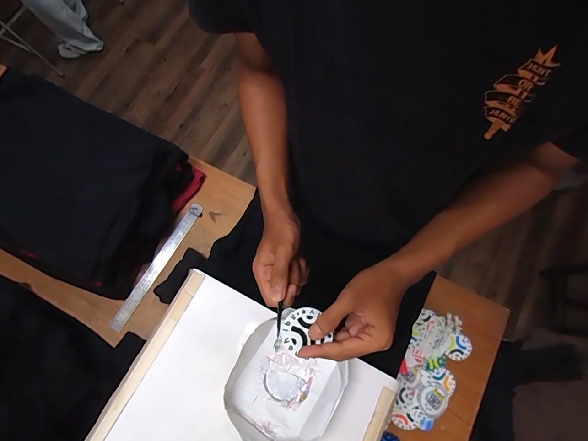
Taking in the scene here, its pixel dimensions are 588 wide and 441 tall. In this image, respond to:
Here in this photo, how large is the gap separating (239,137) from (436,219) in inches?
57.08

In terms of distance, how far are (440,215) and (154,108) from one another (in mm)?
1921

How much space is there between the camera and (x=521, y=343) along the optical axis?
88.1 centimetres

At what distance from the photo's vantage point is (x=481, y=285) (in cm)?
144.6

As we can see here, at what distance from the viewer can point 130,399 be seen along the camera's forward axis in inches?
20.06

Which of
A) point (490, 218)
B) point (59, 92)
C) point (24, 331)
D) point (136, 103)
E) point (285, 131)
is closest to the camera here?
point (490, 218)

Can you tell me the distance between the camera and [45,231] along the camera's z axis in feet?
2.18

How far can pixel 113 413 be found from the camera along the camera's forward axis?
1.649ft

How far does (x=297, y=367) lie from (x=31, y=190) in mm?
682

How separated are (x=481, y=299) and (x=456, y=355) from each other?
12.9cm

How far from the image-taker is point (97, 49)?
187.4cm

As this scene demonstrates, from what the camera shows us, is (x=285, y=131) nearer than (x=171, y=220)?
Yes

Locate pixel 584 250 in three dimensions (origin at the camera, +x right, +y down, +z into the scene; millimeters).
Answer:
(1308, 133, 1446)

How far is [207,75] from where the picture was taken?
185.6 cm

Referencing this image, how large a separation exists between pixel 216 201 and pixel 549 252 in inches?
62.31

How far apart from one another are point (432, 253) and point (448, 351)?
408 millimetres

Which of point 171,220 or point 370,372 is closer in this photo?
point 370,372

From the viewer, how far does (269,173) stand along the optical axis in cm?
45.4

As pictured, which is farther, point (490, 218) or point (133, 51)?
point (133, 51)

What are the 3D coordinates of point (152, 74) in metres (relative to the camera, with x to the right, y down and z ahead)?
(-0.831, -0.856, 1.874)

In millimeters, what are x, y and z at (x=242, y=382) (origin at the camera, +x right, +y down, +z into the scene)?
(-82, 256, 508)

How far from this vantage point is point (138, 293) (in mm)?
721

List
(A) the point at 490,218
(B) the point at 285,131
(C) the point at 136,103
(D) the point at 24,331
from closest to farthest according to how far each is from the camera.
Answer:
(A) the point at 490,218, (B) the point at 285,131, (D) the point at 24,331, (C) the point at 136,103
